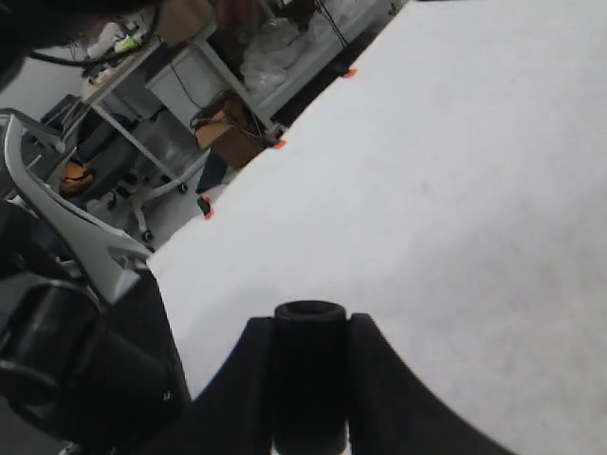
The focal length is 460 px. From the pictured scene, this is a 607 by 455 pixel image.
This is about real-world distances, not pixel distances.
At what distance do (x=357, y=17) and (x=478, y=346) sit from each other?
1.774 m

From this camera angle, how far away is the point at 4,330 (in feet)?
1.356

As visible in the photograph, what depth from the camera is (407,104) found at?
1.959ft

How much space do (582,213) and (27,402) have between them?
503 millimetres

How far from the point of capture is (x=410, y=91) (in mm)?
613

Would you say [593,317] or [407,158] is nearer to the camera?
[593,317]

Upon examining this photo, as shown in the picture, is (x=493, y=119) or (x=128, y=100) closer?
(x=493, y=119)

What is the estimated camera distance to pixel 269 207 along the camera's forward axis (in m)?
0.636

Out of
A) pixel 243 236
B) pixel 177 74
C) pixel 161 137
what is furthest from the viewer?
pixel 161 137

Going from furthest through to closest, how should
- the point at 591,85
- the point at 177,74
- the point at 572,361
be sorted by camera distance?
1. the point at 177,74
2. the point at 591,85
3. the point at 572,361

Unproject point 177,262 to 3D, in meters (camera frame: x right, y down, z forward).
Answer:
(-0.189, 0.081, 0.688)

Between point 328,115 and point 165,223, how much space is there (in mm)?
1638

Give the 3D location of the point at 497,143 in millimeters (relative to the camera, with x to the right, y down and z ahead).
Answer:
(187, -62, 458)

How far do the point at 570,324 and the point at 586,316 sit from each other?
0.011 metres

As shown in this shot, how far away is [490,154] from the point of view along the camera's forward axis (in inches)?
17.88

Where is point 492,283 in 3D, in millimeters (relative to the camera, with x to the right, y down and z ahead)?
(144, 59, 361)

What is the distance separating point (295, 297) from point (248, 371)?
1.311 ft

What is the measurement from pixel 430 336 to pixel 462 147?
21.5cm

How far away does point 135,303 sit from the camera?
675mm

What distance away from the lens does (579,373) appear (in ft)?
0.936

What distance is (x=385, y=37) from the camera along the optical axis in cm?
76.1

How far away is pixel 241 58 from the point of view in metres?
1.943

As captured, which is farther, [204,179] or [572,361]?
[204,179]
